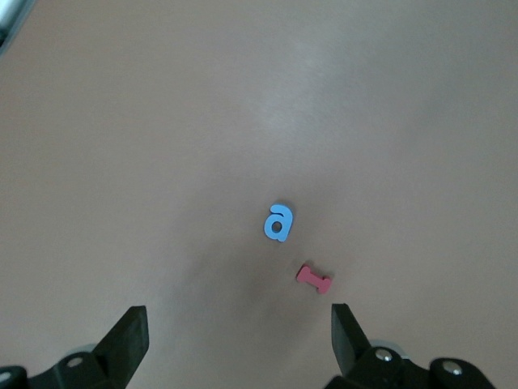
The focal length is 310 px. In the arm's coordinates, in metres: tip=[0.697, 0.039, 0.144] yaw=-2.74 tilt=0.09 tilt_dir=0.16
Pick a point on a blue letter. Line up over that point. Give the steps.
Blue letter: pixel (283, 216)
Where the gripper would land: (260, 242)
Error right in the picture ≈ 0.023 m
Error up in the picture ≈ 0.026 m
Picture right, in the arm's axes = (cos(yaw), sin(yaw)) = (cos(-2.74), sin(-2.74)) = (-0.920, -0.391)
Picture up, in the arm's axes = (-sin(yaw), cos(yaw)) = (0.391, -0.920)
Move = error right × picture right + error up × picture up = 0.023 × (-0.920, -0.391) + 0.026 × (0.391, -0.920) = (-0.011, -0.033) m
Goal = tip + move = (0.697, 0.039) + (-0.011, -0.033) = (0.686, 0.006) m
Distance to move = √((-0.011)² + (-0.033)²) = 0.035 m
Lined up already (within 0.02 m)? 0.035 ≥ 0.02, so no
